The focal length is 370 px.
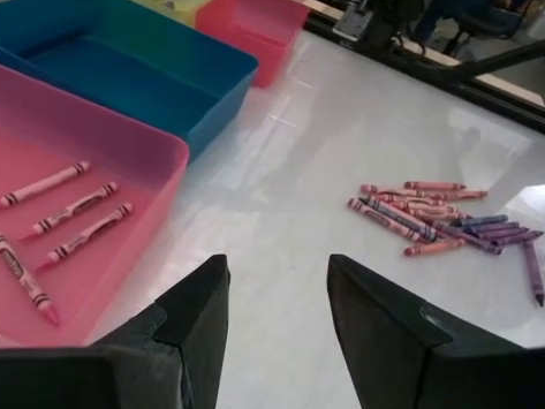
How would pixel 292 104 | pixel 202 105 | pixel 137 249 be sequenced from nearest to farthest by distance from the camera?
pixel 137 249 < pixel 202 105 < pixel 292 104

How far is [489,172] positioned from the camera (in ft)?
1.80

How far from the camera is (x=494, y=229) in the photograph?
1.454ft

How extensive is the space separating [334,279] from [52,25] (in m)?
0.49

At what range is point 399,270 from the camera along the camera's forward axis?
0.37 metres

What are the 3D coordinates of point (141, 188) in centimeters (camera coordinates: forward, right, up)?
(33.6, -12.2, 1.5)

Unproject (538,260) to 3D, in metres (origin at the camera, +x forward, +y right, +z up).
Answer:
(0.445, 0.302, -0.065)

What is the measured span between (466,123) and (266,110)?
0.35 m

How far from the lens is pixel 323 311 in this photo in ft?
1.03

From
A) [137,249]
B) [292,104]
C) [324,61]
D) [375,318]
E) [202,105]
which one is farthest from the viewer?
[324,61]

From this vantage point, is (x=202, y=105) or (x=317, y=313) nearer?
(x=317, y=313)

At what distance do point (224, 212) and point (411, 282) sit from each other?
19.1cm

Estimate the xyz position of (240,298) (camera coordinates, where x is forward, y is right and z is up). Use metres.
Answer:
(0.296, -0.026, -0.075)

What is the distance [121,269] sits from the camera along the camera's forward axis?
0.25m

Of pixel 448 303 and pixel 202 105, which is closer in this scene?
pixel 448 303

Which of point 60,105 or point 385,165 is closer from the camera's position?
point 60,105

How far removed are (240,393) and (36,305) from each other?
0.15 metres

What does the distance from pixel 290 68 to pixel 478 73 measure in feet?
1.11

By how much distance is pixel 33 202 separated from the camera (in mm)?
293

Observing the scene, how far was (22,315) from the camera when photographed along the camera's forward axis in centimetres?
23.4

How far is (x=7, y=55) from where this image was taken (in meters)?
0.32

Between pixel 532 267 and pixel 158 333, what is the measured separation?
1.557 feet

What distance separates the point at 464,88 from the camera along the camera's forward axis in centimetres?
69.4
